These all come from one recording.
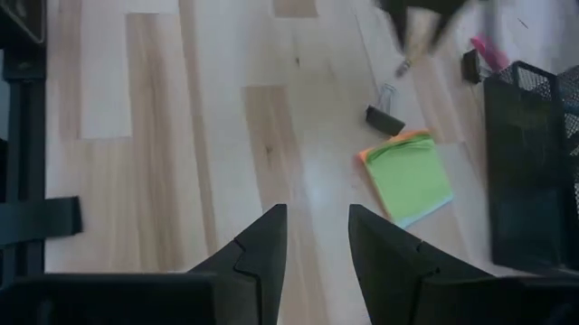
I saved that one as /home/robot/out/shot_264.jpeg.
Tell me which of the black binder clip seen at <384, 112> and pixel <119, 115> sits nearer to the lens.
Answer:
That's pixel <119, 115>.
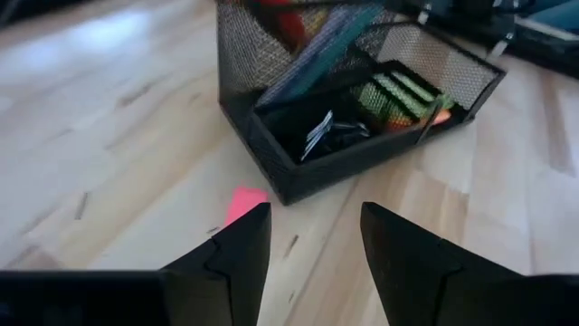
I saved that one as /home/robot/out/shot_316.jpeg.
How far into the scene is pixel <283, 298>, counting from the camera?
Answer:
Depth: 5.9 inches.
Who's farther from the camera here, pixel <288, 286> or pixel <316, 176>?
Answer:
Pixel <316, 176> is further.
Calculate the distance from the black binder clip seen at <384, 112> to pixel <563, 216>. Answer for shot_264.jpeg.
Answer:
Estimated: 8.8 inches.
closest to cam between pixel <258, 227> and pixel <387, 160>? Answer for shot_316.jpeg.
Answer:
Should be pixel <258, 227>.
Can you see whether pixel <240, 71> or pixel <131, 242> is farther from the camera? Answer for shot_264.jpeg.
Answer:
Pixel <240, 71> is the more distant one.
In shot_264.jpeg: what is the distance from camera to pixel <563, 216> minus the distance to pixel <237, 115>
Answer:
Pixel <563, 216> is farther by 2.1 inches.
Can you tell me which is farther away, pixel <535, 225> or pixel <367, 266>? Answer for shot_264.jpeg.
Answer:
I'd go with pixel <535, 225>.
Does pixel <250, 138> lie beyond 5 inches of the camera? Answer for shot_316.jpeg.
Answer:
Yes.
